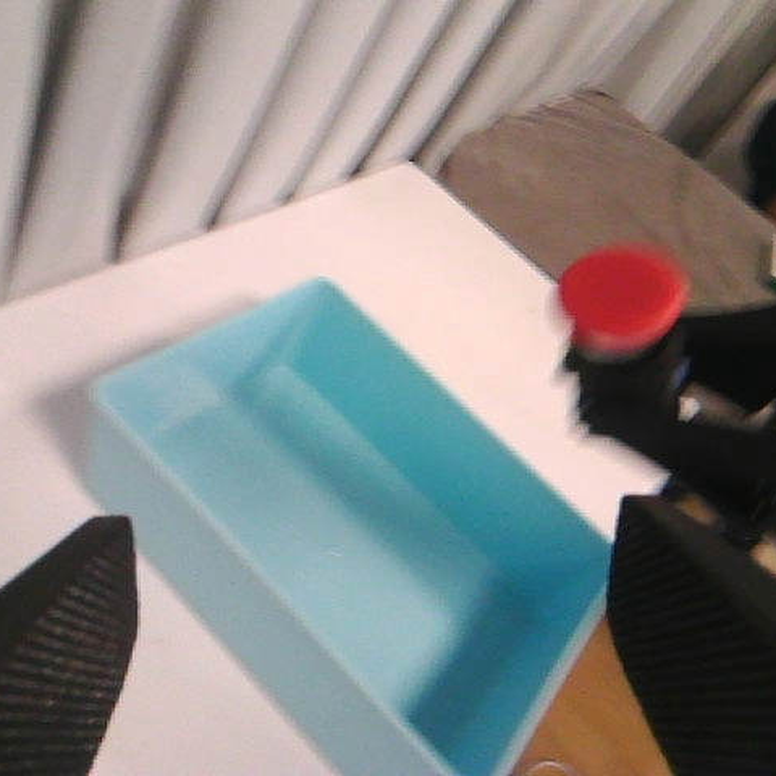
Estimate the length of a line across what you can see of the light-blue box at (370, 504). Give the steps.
Real size: about 24.3 cm
Edges: (232, 650), (462, 407)
Size in pixels = sqrt((462 - 232)^2 + (650 - 407)^2) = 335 px
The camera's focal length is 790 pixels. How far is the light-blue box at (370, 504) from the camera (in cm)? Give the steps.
Distance = focal length * real size / size in pixels = 790 * 24.3 / 335 = 57.3 cm
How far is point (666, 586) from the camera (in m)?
0.095
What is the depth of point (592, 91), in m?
1.578
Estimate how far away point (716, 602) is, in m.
0.085
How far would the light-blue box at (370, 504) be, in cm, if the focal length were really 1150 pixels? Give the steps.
Distance = focal length * real size / size in pixels = 1150 * 24.3 / 335 = 83.4 cm
